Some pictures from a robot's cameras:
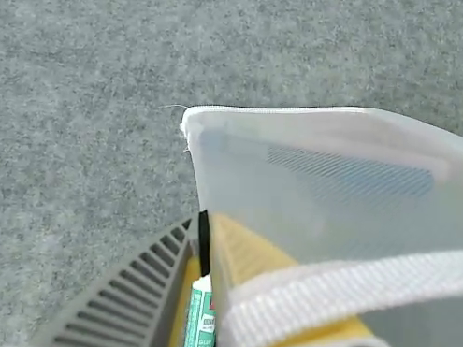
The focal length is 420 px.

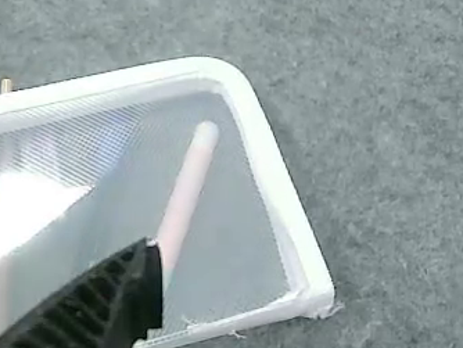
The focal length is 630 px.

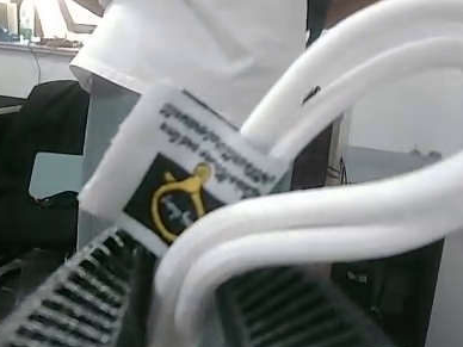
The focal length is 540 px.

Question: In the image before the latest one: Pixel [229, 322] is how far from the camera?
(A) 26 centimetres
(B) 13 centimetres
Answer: A

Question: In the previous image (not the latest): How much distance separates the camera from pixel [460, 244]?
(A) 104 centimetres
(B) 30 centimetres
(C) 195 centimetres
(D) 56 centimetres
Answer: B

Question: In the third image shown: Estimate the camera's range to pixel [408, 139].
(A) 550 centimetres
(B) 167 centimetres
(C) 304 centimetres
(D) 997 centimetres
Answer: B

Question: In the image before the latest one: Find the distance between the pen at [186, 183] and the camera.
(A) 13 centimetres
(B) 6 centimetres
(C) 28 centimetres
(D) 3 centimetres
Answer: C

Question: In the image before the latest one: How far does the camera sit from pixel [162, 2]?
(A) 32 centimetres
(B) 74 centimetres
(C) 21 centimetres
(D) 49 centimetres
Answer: A

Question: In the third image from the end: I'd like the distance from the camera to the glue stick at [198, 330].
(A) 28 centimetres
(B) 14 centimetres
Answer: A

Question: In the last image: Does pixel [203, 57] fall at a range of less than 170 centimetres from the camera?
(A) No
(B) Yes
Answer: B

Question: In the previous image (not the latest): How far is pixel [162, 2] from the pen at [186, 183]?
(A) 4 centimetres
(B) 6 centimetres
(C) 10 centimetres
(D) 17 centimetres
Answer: C

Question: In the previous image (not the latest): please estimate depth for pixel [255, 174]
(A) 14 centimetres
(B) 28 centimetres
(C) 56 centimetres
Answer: B

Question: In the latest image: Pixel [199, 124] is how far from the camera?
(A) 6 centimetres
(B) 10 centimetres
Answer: B

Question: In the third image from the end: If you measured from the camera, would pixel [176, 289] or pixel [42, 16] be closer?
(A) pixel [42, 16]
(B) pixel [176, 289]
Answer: B

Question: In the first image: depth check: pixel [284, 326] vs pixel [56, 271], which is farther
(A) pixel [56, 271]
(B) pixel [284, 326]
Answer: A

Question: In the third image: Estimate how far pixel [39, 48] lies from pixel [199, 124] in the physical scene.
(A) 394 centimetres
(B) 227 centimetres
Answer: B

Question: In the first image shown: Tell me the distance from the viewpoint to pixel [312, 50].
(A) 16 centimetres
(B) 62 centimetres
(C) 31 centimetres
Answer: C

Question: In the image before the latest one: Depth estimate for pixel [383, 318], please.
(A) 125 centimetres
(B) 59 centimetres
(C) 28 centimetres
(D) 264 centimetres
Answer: C

